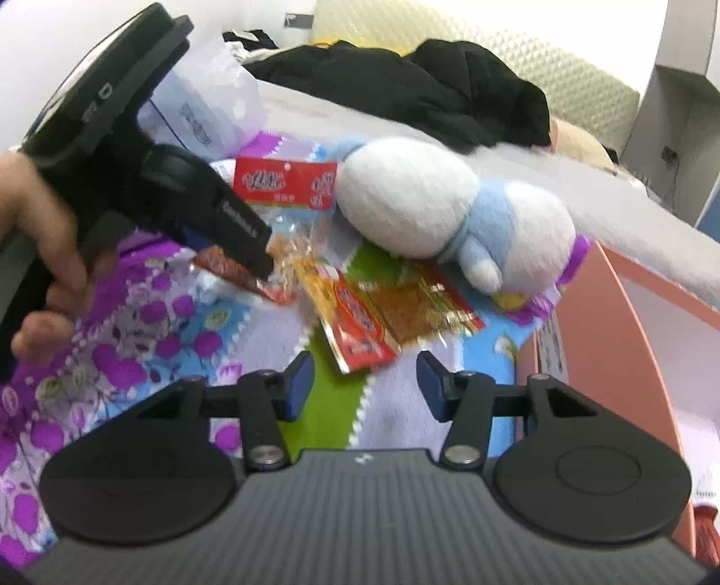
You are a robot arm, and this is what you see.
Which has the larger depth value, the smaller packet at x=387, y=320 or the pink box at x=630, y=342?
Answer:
Farther: the smaller packet
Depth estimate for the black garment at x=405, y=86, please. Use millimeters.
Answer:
Maybe 532 millimeters.
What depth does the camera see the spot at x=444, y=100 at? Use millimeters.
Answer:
Estimated at 563 millimeters.
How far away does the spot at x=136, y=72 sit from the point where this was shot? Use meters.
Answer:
0.088 meters.
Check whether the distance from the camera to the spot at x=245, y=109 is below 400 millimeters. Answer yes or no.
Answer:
Yes
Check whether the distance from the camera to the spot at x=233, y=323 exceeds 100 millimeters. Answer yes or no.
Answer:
Yes
